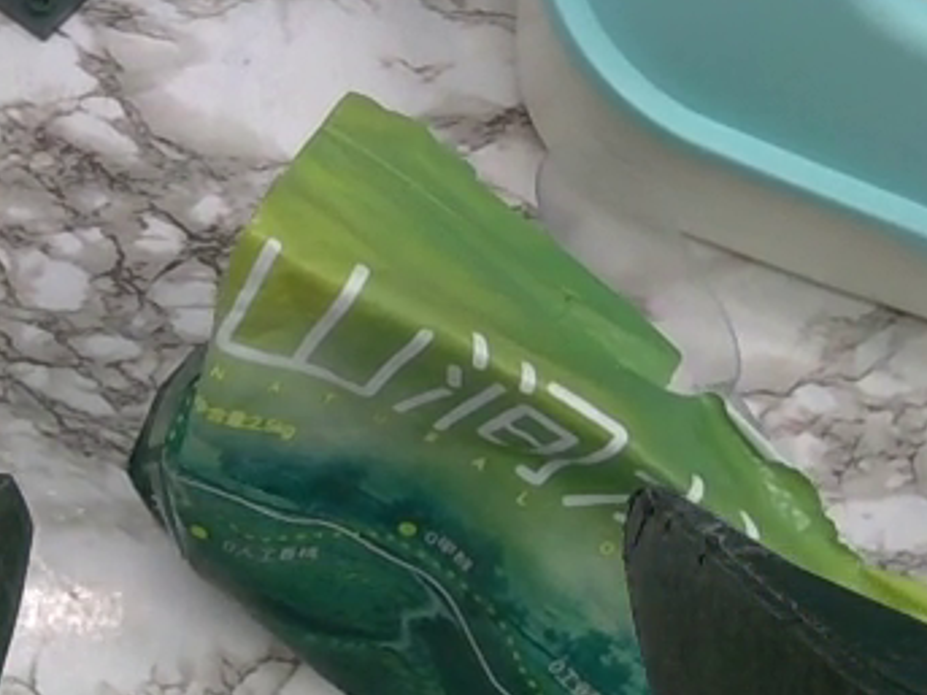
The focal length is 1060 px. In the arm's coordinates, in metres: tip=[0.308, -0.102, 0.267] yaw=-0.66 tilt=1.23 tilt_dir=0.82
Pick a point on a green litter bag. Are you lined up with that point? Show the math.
Green litter bag: at (422, 417)
Where the gripper would land if it went straight down: (171, 662)
Gap right in the picture: about 0.043 m
Gap up in the picture: about 0.044 m
Picture right, in the arm's axes = (cos(yaw), sin(yaw)) = (cos(-0.66), sin(-0.66)) = (0.790, -0.613)
Picture up, in the arm's axes = (-sin(yaw), cos(yaw)) = (0.613, 0.790)
Move = gap right * picture right + gap up * picture up = 0.043 * (0.790, -0.613) + 0.044 * (0.613, 0.790) = (0.061, 0.008) m
New position = tip + move = (0.308, -0.102) + (0.061, 0.008) = (0.369, -0.094) m
Length of the move = sqrt(0.061^2 + 0.008^2) = 0.062 m
Lined up (within 0.02 m)? 0.062 >= 0.02, so no
